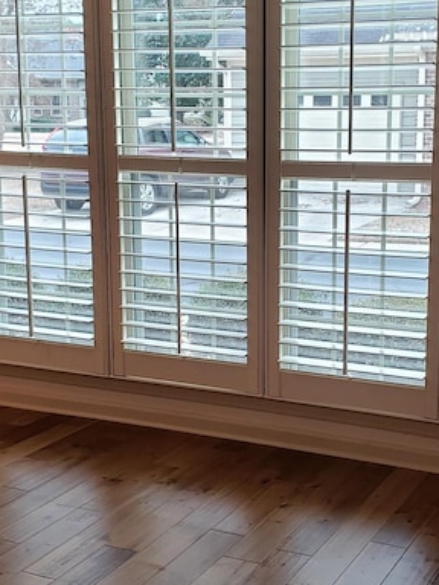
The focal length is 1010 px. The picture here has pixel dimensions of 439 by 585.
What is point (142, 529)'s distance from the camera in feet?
10.8

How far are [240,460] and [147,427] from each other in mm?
569

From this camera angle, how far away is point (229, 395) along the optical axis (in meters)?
4.06

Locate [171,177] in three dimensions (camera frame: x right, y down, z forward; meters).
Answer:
(-0.19, -0.46, 4.03)

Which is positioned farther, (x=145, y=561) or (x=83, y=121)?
(x=83, y=121)

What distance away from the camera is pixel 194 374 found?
412cm

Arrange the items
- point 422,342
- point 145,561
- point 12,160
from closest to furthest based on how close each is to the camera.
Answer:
point 145,561 → point 422,342 → point 12,160

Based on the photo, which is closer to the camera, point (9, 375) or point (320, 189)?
point (320, 189)

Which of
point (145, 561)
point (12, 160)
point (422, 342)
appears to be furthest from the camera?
point (12, 160)

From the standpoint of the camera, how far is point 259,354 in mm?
3953

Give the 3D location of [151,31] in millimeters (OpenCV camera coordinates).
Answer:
(-261, -1012, 3916)

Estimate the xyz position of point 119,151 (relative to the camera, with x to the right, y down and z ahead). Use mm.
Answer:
(-404, -574, 4124)

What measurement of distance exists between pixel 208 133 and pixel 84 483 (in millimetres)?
1401

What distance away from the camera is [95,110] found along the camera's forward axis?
13.6ft

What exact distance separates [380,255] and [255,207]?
549 mm

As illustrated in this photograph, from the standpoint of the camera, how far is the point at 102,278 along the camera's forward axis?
4.27 m

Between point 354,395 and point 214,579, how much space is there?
42.7 inches

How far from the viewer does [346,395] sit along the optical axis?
3783 millimetres

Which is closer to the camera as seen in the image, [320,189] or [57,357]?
[320,189]

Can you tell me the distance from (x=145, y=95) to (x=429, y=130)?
1.16m

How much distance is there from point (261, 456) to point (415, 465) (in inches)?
23.6

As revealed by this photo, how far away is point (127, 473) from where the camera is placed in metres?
3.78

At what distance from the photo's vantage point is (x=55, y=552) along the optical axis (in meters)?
3.12
